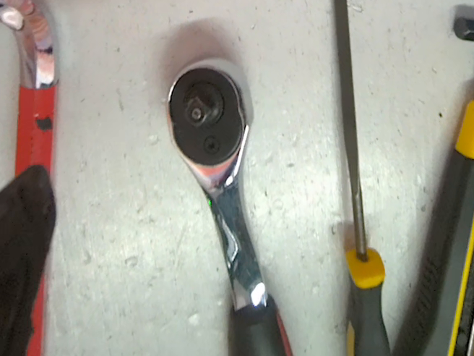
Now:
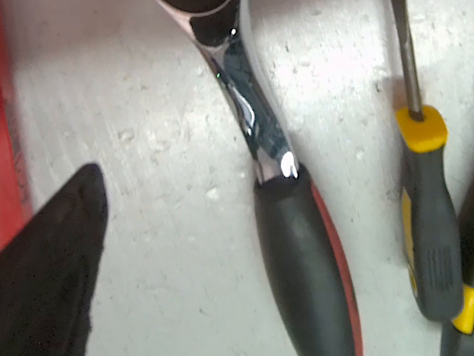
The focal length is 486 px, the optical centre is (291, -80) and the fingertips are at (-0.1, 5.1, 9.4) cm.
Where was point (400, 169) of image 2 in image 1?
[347, 304]
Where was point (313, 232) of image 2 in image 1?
out of view
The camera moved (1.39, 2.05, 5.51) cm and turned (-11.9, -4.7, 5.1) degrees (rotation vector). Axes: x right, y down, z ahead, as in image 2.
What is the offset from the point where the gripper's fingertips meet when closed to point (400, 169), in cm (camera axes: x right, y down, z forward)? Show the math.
In image 1: (347, 304)
Lens distortion: small, but non-square pixels can throw off triangulation
Depth: about 15.3 cm
Right of the camera: about 3.5 cm
Down from the camera: about 7.4 cm
From the fingertips = (right, down, depth) - fingertips = (3.5, 7.4, 15.3) - (-0.1, 5.1, 9.4) = (3.6, 2.3, 5.9) cm
Is that point where the fingertips would close? no
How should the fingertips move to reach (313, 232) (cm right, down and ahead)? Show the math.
In image 1: out of view, so can't triangulate
Depth: about 13.3 cm
Right of the camera: about 0.6 cm
Down from the camera: about 8.0 cm
From the fingertips = (right, down, depth) - fingertips = (0.6, 8.0, 13.3) - (-0.1, 5.1, 9.4) = (0.7, 2.9, 3.9) cm
Is that point where the fingertips would close? no
